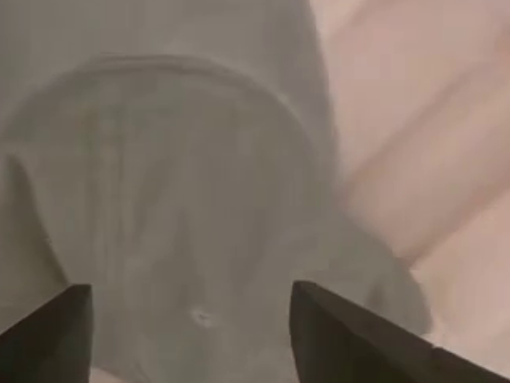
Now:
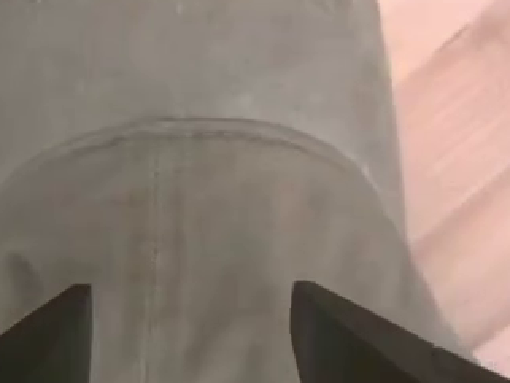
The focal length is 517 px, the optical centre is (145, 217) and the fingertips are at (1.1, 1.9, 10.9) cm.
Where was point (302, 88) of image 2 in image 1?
[221, 33]
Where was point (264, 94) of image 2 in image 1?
[189, 38]
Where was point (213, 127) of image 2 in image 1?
[148, 63]
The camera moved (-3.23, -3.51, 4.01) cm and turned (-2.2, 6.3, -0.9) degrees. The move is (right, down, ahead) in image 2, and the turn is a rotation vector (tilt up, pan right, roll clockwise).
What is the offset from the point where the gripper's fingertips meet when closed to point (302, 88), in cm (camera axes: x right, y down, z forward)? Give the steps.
Match in image 1: (221, 33)
Lens distortion: small
With the camera's turn undone = (221, 33) rotated by (2.2, -6.3, 0.9) degrees = (167, 13)
Parallax in x = 167 - 302 = -135 px
Pixels from centre = 167 - 145 = 22 px
Depth = (focal length · move right - pixels from centre · move ahead) / parallax = (517 · (-3.23) - 22 · 4.01) / (-135) = (-1669.91 - 88.22) / (-135) = -1758.13 / (-135) = 13.0 cm
Right of the camera = (x - centre x) · depth / focal length = (302 - 145) · 13.0 / 517 = 3.9 cm
Down from the camera = (y - centre y) · depth / focal length = (88 - 217) · 13.0 / 517 = -3.2 cm
Offset = (right, down, depth) - fingertips = (3.9, -3.2, 13.0) - (1.1, 1.9, 10.9) = (2.8, -5.1, 2.1) cm
Between the fingers? no
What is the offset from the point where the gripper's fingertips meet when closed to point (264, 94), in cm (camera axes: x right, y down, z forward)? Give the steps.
Match in image 1: (189, 38)
Lens distortion: small
With the camera's turn undone = (189, 38) rotated by (2.2, -6.3, 0.9) degrees = (135, 16)
Parallax in x = 135 - 264 = -129 px
Pixels from centre = 135 - 145 = -10 px
Depth = (focal length · move right - pixels from centre · move ahead) / parallax = (517 · (-3.23) - (-10) · 4.01) / (-129) = (-1669.91 - (-40.1)) / (-129) = -1629.81 / (-129) = 12.6 cm
Right of the camera = (x - centre x) · depth / focal length = (264 - 145) · 12.6 / 517 = 2.9 cm
Down from the camera = (y - centre y) · depth / focal length = (94 - 217) · 12.6 / 517 = -3.0 cm
Offset = (right, down, depth) - fingertips = (2.9, -3.0, 12.6) - (1.1, 1.9, 10.9) = (1.8, -4.9, 1.7) cm
Between the fingers? no
